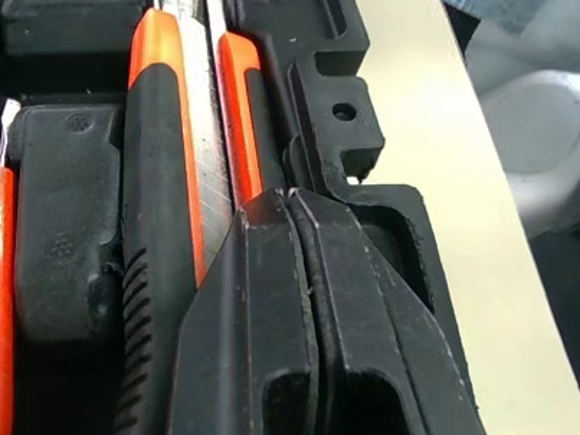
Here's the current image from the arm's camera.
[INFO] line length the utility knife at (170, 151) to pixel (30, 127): 3.1 cm
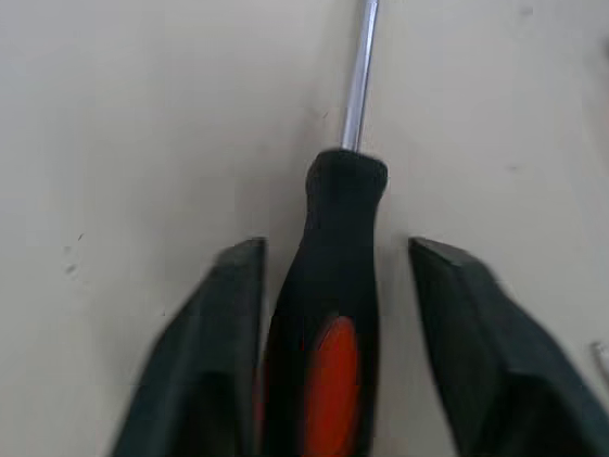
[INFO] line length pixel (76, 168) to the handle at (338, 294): 7.4 cm
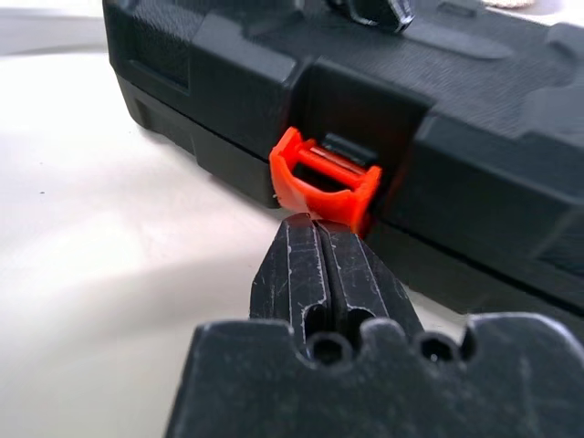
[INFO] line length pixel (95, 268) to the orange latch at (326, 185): 7.9 cm
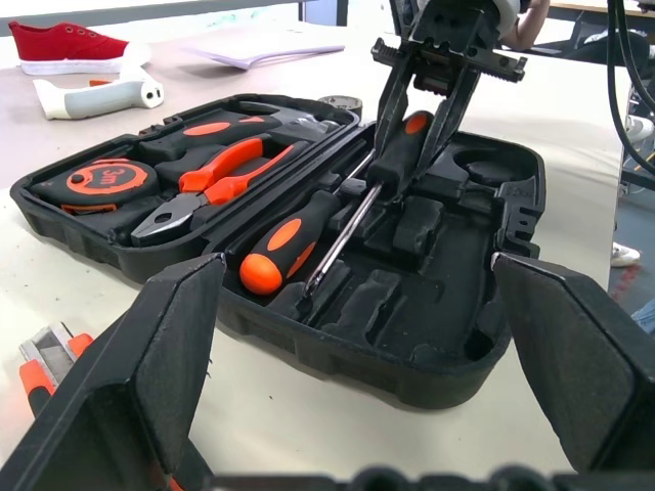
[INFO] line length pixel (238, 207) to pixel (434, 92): 14.5 cm
